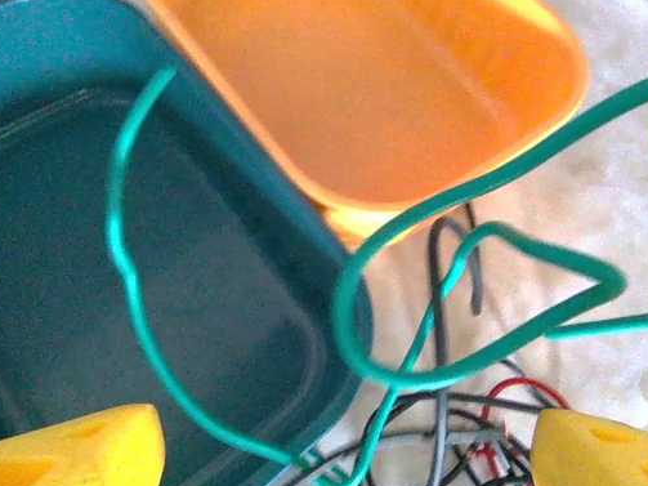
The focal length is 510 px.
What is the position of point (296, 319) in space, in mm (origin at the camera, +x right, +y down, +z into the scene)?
(-13, 37, 244)

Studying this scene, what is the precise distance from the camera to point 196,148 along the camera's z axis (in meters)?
0.272

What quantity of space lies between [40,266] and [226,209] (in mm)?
94

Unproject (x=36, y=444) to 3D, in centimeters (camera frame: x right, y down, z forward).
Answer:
(-4.3, 3.0, 7.6)

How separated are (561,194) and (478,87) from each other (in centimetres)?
8.2

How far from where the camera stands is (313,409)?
0.720 feet

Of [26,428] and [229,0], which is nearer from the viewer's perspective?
[26,428]

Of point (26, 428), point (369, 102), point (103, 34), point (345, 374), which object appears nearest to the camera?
point (345, 374)

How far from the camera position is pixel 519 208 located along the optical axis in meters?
0.276

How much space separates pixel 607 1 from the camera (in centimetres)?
34.6

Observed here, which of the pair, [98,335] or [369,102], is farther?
[369,102]

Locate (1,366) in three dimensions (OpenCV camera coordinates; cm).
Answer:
(-14.5, 5.6, 23.1)

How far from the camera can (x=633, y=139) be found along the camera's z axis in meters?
0.298

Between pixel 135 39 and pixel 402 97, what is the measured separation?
0.148 m

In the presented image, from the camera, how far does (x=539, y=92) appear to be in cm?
26.5

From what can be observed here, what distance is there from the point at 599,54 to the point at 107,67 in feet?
0.996

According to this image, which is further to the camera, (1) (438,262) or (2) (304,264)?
(1) (438,262)

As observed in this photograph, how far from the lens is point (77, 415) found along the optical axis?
8.82 inches

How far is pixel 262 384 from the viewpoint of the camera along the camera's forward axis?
232 millimetres

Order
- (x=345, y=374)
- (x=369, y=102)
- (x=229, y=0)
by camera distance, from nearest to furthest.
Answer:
(x=345, y=374) → (x=369, y=102) → (x=229, y=0)

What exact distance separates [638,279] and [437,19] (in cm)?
19.1

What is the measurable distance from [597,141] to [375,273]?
0.162m

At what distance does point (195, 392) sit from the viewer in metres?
0.230
